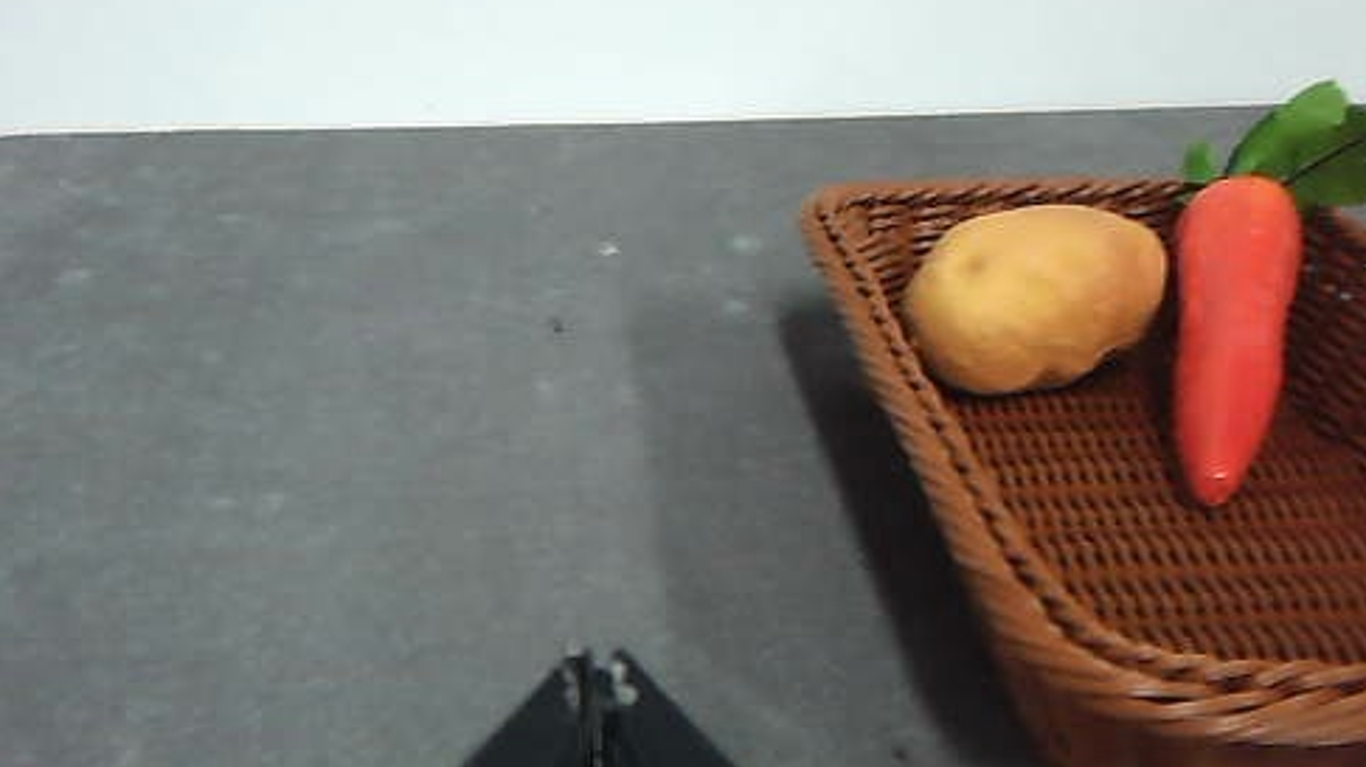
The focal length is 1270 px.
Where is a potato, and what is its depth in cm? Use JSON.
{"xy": [1030, 293], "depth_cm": 41.3}
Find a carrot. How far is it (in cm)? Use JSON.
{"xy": [1316, 153], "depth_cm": 44.3}
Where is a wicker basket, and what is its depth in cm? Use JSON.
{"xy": [1336, 703], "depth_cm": 23.4}
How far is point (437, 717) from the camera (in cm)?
32.1
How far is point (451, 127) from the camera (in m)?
0.758
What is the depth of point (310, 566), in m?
0.375
